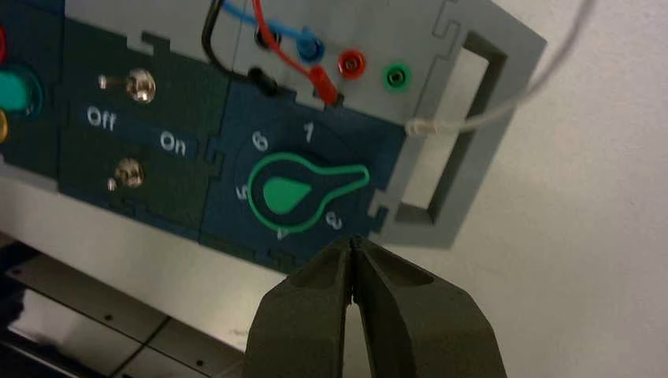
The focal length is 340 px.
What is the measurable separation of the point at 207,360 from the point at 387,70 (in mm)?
480

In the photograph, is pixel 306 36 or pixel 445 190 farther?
pixel 445 190

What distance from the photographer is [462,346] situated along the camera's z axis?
0.227 ft

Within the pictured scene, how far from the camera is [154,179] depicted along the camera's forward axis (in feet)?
0.667

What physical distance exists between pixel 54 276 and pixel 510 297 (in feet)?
1.945

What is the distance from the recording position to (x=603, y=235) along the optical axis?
0.865 feet

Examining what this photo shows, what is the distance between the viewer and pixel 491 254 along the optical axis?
0.280 meters

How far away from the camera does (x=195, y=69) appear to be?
0.592ft

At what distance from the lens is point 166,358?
1.517 feet

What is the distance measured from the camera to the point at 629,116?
0.778 ft

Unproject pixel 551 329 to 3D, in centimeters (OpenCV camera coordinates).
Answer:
(19.6, 12.2, 29.2)

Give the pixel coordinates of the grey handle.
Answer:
[461,133]

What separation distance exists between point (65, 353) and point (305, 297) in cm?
58.7

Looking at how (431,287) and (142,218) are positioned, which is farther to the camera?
(142,218)

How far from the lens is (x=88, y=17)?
0.591ft

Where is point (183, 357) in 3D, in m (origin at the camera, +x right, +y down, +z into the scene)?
(-0.205, 0.235, 0.468)

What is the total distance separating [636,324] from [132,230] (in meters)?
0.455
